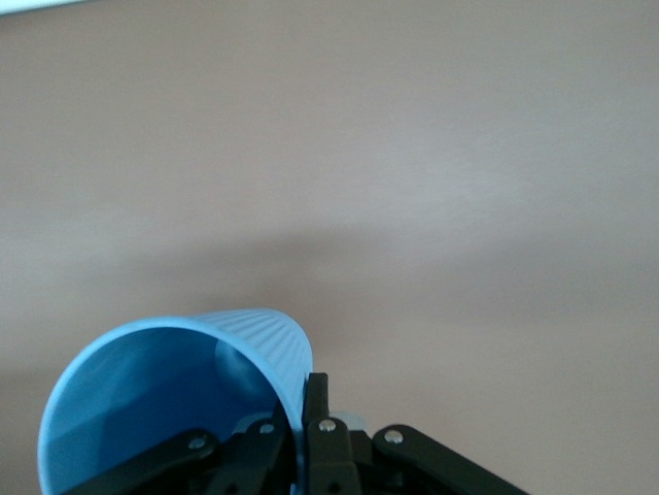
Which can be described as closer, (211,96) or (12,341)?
(211,96)

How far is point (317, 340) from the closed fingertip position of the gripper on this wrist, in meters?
0.235

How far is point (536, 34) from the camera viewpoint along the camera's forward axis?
0.360 metres

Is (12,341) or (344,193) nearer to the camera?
(344,193)

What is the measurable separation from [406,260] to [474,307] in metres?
0.080

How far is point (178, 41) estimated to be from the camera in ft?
1.255

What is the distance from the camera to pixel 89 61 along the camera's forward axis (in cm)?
39.0

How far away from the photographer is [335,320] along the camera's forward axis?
0.394 meters

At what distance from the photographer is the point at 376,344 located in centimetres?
39.3

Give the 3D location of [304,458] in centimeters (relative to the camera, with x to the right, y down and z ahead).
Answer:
(-0.8, 6.0, 11.4)

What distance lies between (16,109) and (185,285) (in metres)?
0.246

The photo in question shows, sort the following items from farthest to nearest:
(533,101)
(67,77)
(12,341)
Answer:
1. (12,341)
2. (67,77)
3. (533,101)

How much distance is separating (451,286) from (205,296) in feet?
0.798

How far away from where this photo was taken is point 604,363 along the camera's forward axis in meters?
0.379

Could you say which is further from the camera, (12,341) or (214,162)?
(12,341)

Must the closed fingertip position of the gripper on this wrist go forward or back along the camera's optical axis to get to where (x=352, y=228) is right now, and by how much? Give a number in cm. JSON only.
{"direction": "forward", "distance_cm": 22.2}

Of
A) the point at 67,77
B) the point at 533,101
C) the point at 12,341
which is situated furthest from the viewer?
the point at 12,341

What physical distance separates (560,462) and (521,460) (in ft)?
0.123

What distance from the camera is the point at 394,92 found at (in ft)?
1.221

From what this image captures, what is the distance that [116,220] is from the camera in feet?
1.315

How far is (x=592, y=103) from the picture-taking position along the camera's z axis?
0.362 metres

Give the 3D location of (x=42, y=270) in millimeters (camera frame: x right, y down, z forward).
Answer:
(-301, 22, 410)

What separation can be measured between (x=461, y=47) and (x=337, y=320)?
282 millimetres

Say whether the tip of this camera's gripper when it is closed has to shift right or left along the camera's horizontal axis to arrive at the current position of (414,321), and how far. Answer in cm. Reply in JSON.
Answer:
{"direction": "right", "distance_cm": 9.1}

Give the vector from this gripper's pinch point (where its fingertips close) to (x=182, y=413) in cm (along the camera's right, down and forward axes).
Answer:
(-6.0, 1.8, 2.4)

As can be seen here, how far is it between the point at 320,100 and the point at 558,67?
22.0cm

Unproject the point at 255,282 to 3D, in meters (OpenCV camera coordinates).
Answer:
(-0.076, 0.033, 0.396)
